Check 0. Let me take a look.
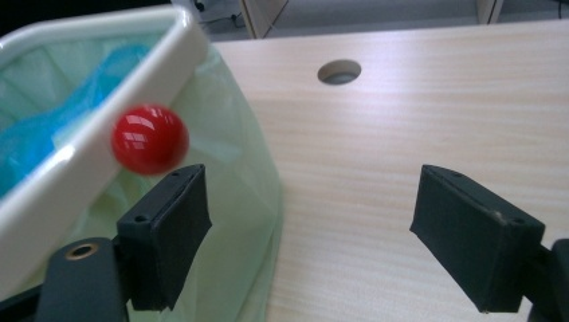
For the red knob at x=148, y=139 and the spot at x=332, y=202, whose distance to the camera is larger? spot at x=332, y=202
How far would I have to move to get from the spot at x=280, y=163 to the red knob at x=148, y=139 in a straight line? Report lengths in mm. 178
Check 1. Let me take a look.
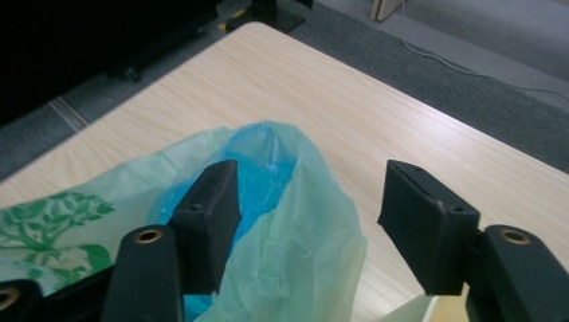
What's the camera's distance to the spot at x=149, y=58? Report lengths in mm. 1388
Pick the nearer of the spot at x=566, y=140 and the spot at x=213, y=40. spot at x=566, y=140
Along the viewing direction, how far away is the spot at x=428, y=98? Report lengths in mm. 1244
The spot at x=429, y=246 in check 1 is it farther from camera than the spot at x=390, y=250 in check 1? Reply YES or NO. NO
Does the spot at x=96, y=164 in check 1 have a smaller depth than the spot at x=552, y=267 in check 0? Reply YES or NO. NO
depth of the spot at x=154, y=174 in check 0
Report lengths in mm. 86
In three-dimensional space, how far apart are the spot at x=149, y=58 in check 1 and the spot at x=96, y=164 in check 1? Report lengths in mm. 1243
